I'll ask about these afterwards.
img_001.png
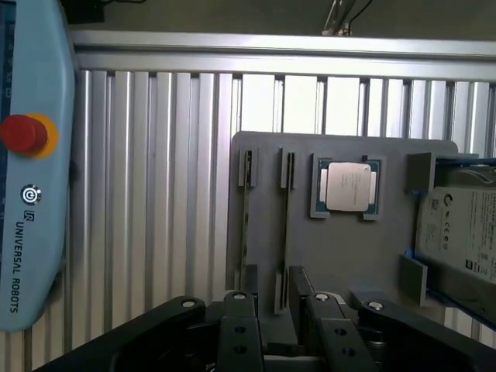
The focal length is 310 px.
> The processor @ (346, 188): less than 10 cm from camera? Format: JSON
{"result": false}
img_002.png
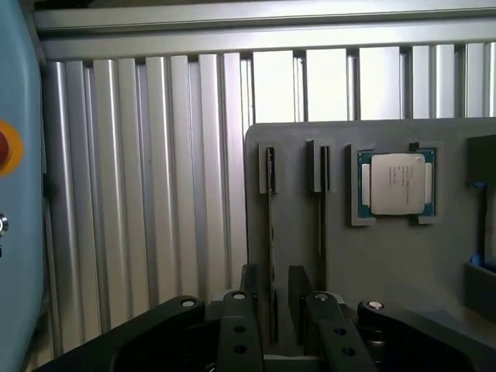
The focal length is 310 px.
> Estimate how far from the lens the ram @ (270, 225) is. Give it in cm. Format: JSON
{"result_cm": 22.5}
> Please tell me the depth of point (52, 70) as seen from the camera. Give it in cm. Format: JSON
{"result_cm": 23.4}
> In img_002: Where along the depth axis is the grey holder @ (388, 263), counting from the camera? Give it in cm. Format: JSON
{"result_cm": 22.7}
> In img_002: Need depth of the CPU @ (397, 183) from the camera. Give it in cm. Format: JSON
{"result_cm": 21.0}
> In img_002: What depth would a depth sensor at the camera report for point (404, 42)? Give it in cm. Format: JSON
{"result_cm": 22.8}
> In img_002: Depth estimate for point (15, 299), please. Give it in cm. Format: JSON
{"result_cm": 20.1}
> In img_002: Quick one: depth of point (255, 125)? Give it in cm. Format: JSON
{"result_cm": 22.6}
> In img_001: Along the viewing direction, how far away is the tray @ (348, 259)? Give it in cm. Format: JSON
{"result_cm": 28.4}
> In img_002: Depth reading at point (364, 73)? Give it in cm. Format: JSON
{"result_cm": 22.9}
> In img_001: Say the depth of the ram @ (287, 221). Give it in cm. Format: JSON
{"result_cm": 27.9}
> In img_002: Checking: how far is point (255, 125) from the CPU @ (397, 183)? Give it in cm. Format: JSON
{"result_cm": 10.8}
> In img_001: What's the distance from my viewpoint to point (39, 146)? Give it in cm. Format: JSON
{"result_cm": 24.3}
